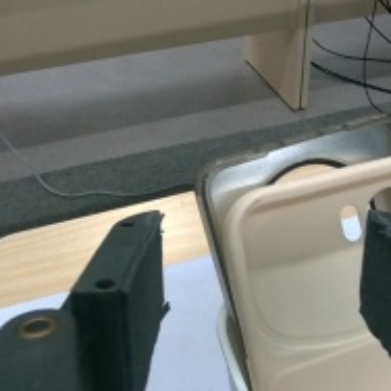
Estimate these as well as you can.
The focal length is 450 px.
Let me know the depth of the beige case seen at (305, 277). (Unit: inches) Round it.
6 inches
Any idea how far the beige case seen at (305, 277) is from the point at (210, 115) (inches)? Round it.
67 inches
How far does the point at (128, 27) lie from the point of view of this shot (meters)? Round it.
1.46 meters
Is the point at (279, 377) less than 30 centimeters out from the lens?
yep
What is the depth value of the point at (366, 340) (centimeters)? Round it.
15 centimeters
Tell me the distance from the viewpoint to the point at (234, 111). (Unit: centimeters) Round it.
183 centimeters
